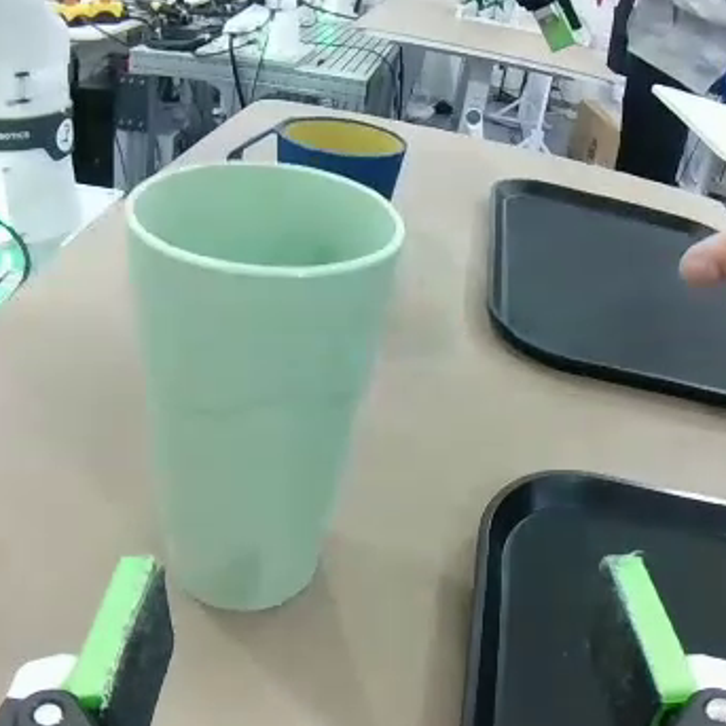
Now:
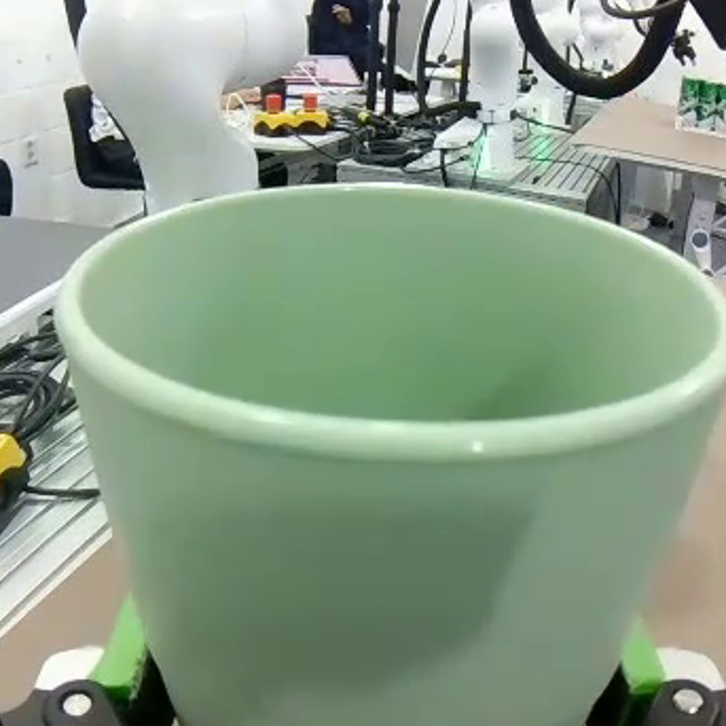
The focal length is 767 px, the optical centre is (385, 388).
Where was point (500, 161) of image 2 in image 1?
[286, 45]
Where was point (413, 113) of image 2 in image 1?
[204, 2]
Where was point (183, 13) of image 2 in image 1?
out of view
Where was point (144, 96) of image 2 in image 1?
out of view
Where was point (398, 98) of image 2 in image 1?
out of view
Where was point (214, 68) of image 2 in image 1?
out of view
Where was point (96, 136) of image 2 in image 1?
out of view
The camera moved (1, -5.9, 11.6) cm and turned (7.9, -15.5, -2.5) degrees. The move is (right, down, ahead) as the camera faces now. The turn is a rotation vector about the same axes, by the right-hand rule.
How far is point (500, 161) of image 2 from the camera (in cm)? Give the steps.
Same point in image 1: (286, 45)
Lens distortion: too large to triangulate
Depth ≈ 169.6 cm
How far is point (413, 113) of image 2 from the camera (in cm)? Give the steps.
Same point in image 1: (204, 2)
Lens distortion: too large to triangulate
Depth ≈ 233.3 cm
